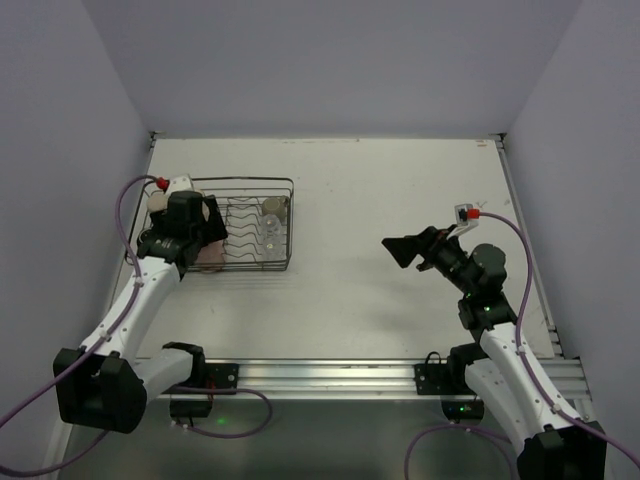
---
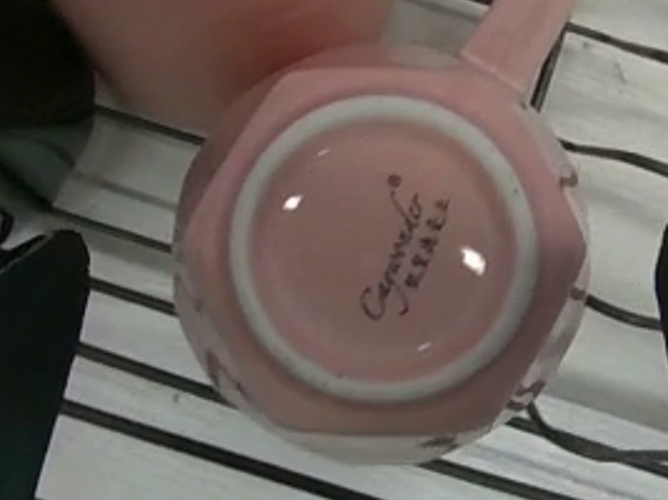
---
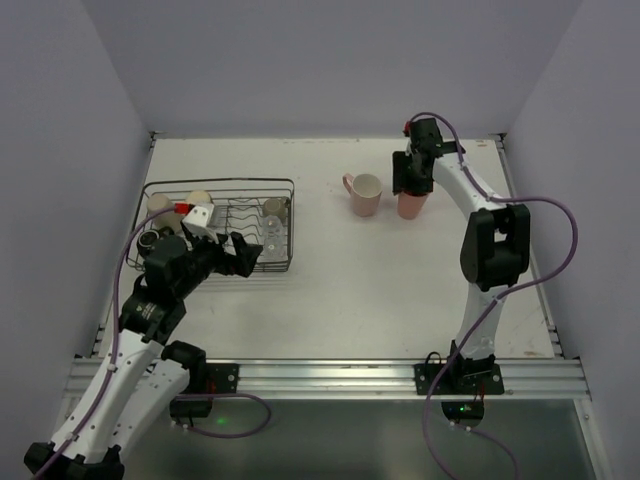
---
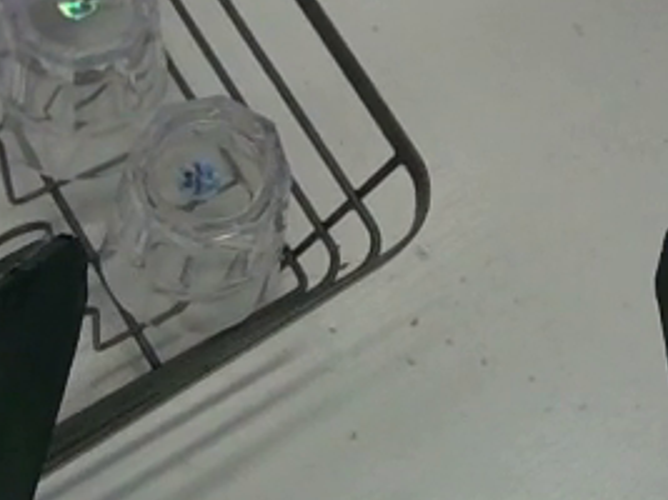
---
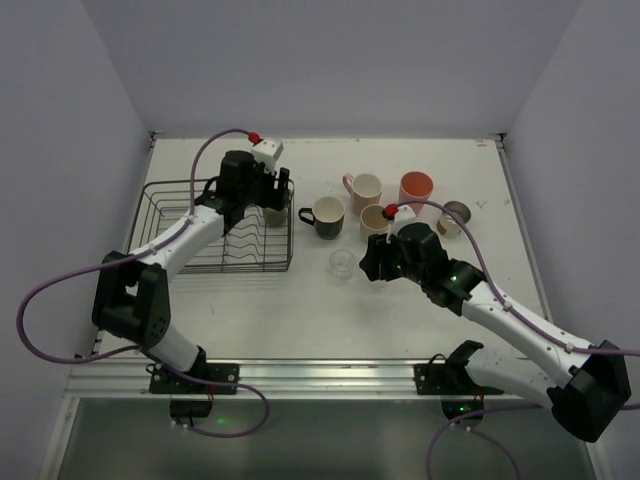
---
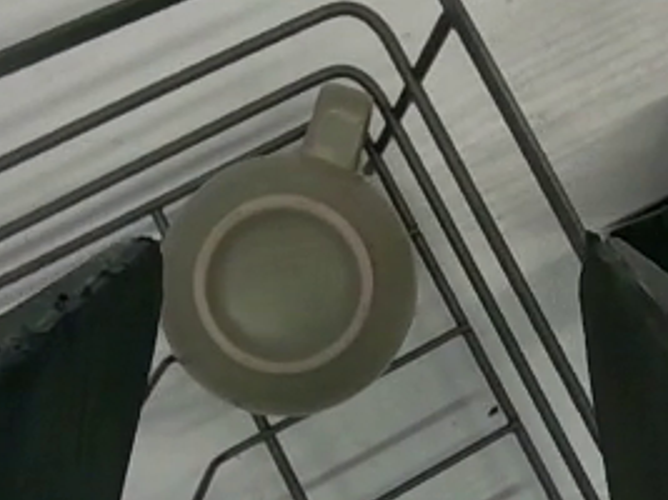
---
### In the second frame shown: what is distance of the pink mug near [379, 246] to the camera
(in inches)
5.9 inches.

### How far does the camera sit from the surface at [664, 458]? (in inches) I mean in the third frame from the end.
15.5 inches.

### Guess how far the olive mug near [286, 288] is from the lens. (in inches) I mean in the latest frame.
8.7 inches.

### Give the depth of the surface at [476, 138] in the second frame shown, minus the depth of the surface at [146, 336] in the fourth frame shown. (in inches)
-8.6 inches.

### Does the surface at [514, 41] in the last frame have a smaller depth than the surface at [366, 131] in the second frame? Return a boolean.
False

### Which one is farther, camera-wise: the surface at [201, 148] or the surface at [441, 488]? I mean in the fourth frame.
The surface at [441, 488].

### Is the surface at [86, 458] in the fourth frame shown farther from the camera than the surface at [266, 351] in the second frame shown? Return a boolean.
True

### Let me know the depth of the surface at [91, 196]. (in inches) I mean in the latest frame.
11.3 inches.

